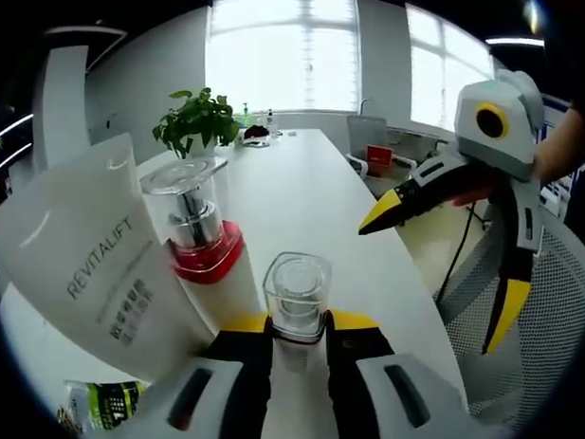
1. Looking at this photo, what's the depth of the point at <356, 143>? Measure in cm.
about 153.0 centimeters
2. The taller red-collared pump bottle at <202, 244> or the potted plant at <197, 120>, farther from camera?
the potted plant
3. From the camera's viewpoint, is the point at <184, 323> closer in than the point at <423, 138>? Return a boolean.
true
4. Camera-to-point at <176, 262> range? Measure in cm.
about 8.0 centimeters
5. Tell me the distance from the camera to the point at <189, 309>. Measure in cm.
about 7.5 centimeters
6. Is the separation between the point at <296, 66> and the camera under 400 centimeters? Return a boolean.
true
